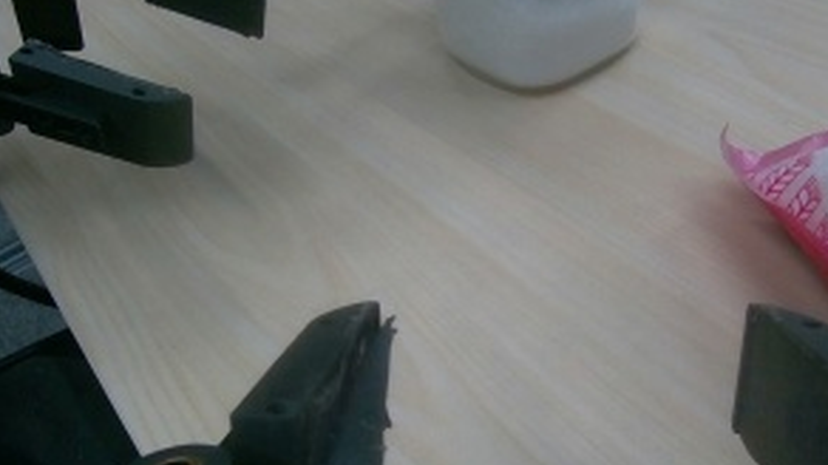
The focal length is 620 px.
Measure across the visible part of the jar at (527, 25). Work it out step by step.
Real span ~ 8.1 cm
Opposite edges: (438, 25), (636, 25)
Apparent span = 636 - 438 = 198 px
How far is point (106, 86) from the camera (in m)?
0.159
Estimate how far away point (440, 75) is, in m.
0.264
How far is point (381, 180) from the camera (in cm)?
22.6
